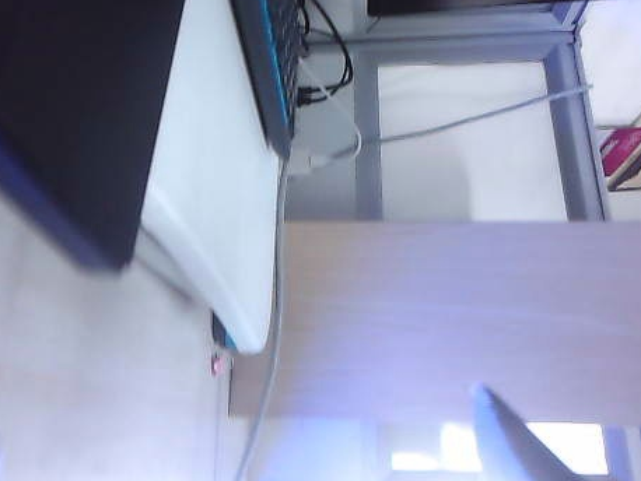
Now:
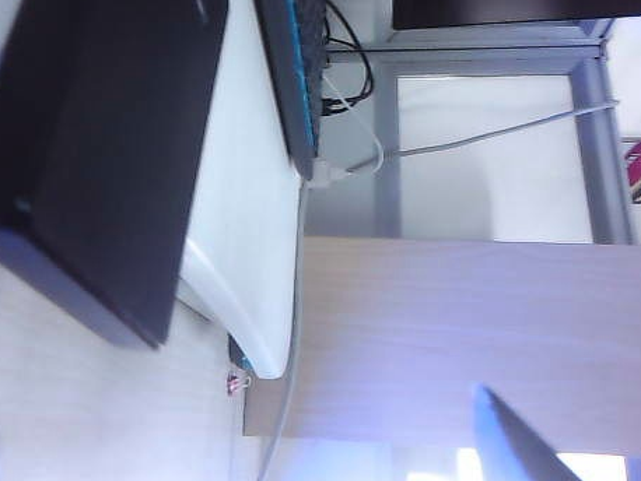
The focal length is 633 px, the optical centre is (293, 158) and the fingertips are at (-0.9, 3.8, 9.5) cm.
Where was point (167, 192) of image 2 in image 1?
[127, 128]
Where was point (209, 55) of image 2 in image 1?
[169, 9]
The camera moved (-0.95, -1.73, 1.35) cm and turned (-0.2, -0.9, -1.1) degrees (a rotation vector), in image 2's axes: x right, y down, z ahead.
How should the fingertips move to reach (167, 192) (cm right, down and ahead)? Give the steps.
In image 1: (127, 128)
Lens distortion: small
Corrected for the turn = (127, 128) rotated by (0.2, 0.9, 1.1) degrees = (138, 123)
Disparity in y = 123 - 192 = -69 px
Pixels from centre = 123 - 158 = -35 px
Depth = (focal length * move down - pixels from centre * move ahead) / disparity = (633 * (-1.73) - (-35) * 1.35) / (-69) = (-1095.09 - (-47.25)) / (-69) = -1047.84 / (-69) = 15.2 cm
Right of the camera = (x - centre x) * depth / focal length = (167 - 293) * 15.2 / 633 = -3.0 cm
Down from the camera = (y - centre y) * depth / focal length = (192 - 158) * 15.2 / 633 = 0.8 cm
Offset = (right, down, depth) - fingertips = (-3.0, 0.8, 15.2) - (-0.9, 3.8, 9.5) = (-2.1, -3.0, 5.7) cm
Would closing now pinch that exact spot? no
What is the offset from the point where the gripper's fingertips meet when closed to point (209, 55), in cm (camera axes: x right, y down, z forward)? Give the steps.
In image 1: (169, 9)
Lens distortion: small
Corrected for the turn = (169, 9) rotated by (0.2, 0.9, 1.1) degrees = (182, 5)
Disparity in y = 5 - 55 = -50 px
Pixels from centre = 5 - 158 = -153 px
Depth = (focal length * move down - pixels from centre * move ahead) / disparity = (633 * (-1.73) - (-153) * 1.35) / (-50) = (-1095.09 - (-206.55)) / (-50) = -888.54 / (-50) = 17.8 cm
Right of the camera = (x - centre x) * depth / focal length = (209 - 293) * 17.8 / 633 = -2.4 cm
Down from the camera = (y - centre y) * depth / focal length = (55 - 158) * 17.8 / 633 = -2.9 cm
Offset = (right, down, depth) - fingertips = (-2.4, -2.9, 17.8) - (-0.9, 3.8, 9.5) = (-1.5, -6.7, 8.3) cm
Would closing now pinch that exact spot? no
